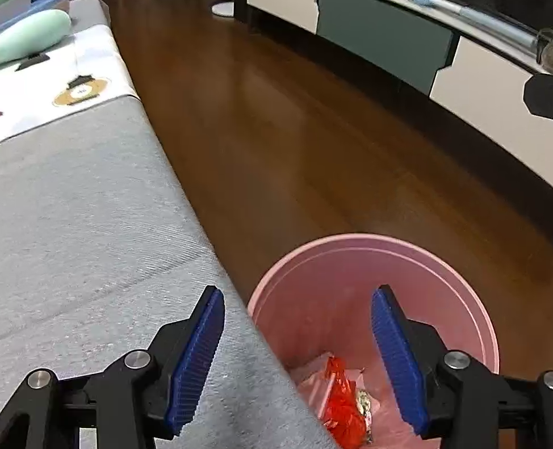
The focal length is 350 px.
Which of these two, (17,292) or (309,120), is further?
(309,120)

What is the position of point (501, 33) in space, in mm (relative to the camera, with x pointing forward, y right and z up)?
(675, 586, 499)

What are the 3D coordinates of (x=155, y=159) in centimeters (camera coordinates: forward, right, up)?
(22.8, -8.4, 4.4)

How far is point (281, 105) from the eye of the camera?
1.139 m

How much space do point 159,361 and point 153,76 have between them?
143.1cm

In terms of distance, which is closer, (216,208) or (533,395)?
(533,395)

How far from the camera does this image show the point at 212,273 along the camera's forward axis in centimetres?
17.0

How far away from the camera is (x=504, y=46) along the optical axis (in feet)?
2.161

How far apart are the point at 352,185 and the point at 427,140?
39.2 centimetres

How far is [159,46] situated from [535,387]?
6.035 ft

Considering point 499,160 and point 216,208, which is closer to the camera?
point 216,208

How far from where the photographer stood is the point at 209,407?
4.94 inches

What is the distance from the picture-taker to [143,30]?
1725 mm

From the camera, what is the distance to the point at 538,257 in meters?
0.732

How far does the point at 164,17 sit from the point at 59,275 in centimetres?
232.8

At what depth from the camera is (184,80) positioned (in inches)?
49.06

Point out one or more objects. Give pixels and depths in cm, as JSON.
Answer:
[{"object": "pink bin", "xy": [419, 258], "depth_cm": 36.3}, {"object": "grey-covered table", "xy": [61, 232], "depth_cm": 17.8}]

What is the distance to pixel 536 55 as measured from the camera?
630 mm
